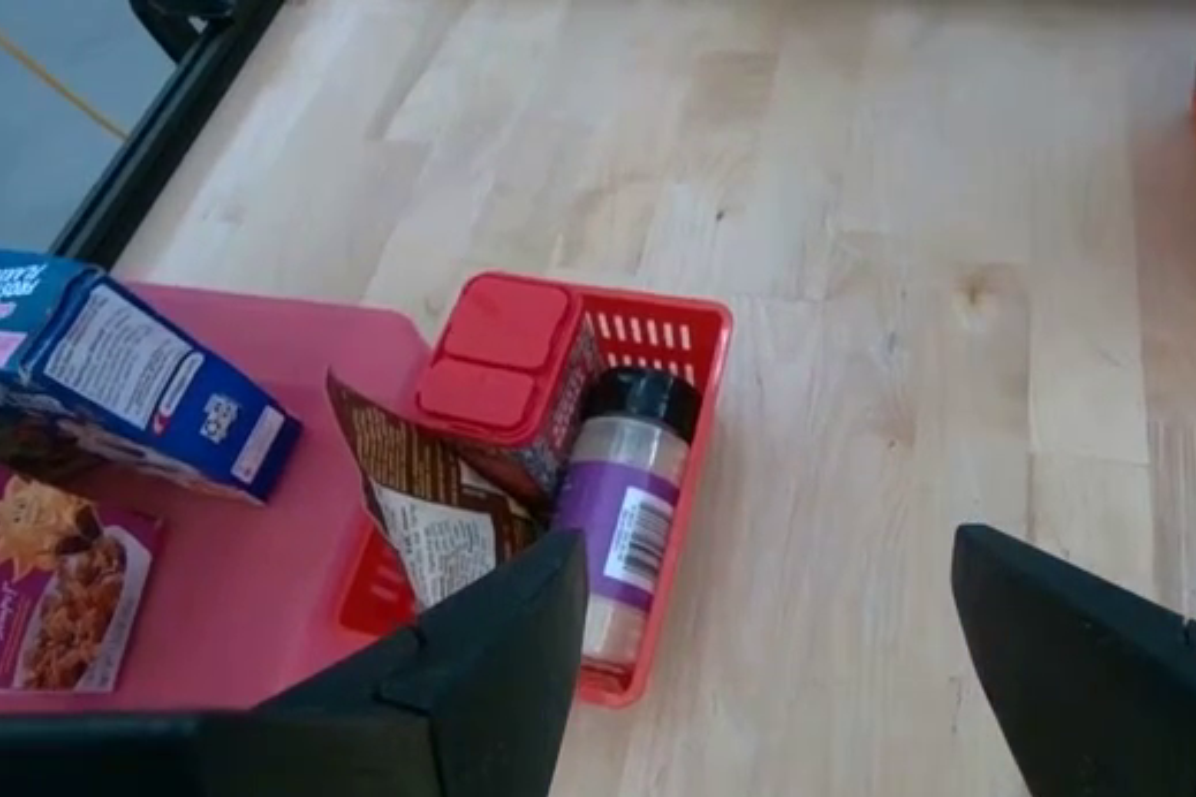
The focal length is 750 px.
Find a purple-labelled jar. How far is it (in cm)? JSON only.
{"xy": [618, 498], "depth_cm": 27.0}
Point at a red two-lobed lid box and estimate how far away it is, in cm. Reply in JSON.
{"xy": [501, 365], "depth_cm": 25.7}
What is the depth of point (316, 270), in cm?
39.9
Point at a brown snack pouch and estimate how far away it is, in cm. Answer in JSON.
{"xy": [425, 512], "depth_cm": 23.9}
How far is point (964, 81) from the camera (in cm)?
40.8
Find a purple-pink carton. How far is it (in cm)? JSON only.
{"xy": [38, 574], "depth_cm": 27.3}
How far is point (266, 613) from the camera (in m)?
0.32
